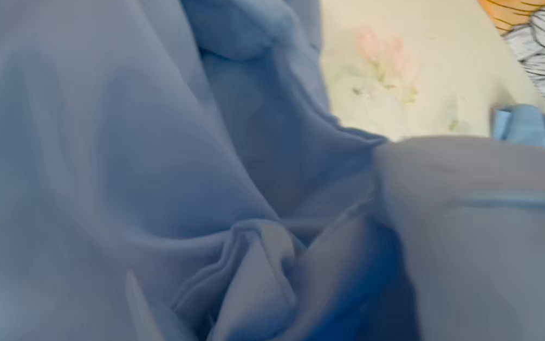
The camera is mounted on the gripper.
Q: How far does the spot at pixel (441,107) lie from the point of view of this shot (mm)?
A: 379 mm.
Q: Is it the spot at pixel (543,49) or the spot at pixel (422,97) that's farther from the camera?
A: The spot at pixel (543,49).
Q: The spot at pixel (440,36) — depth (mm)?
A: 386 mm.
Q: Tell me how far into the scene the spot at pixel (372,42) sits, measured from the camera. Answer in mm.
A: 328 mm.
Q: Now find how far the spot at pixel (398,123) is from the spot at pixel (422,97). Answer in mm.
A: 42 mm.
Q: Give me the direct distance from the spot at pixel (543,49) to the spot at pixel (441,107). Answer in mm.
A: 196 mm.
Q: How far off is the spot at pixel (333,19) from the spot at pixel (372,42) (mm)?
A: 44 mm.
Q: How far does the spot at pixel (333,19) lie from the point of view of this shot (mm)?
A: 303 mm.
